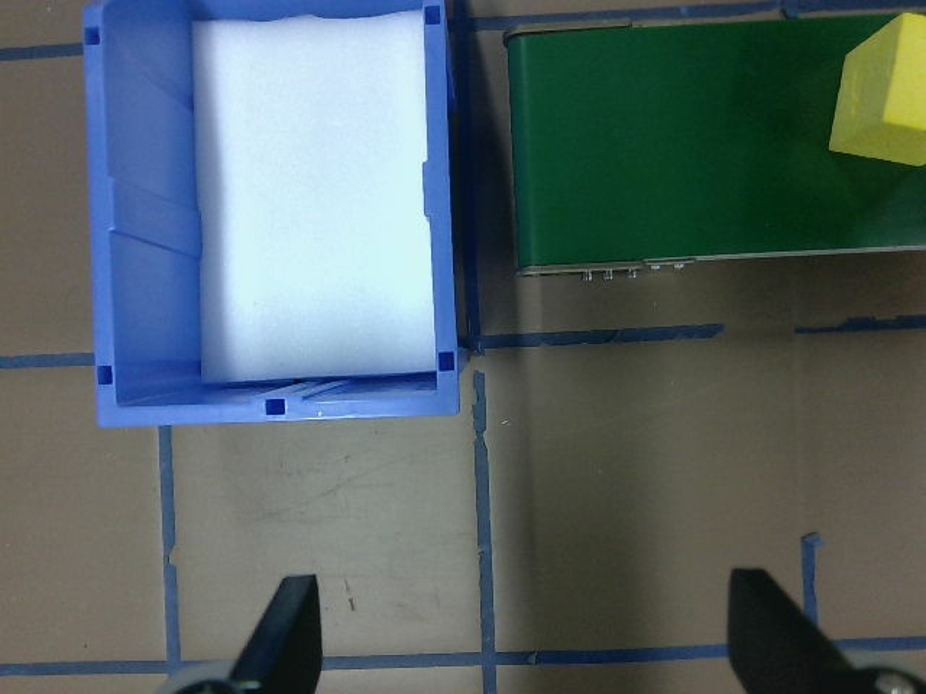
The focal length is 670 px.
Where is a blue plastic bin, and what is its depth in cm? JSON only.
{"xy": [136, 39], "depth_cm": 43.0}
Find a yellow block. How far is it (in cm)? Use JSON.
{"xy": [878, 123], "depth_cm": 37.7}
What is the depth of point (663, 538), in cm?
50.2
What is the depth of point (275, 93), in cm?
49.0
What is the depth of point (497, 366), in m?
0.505
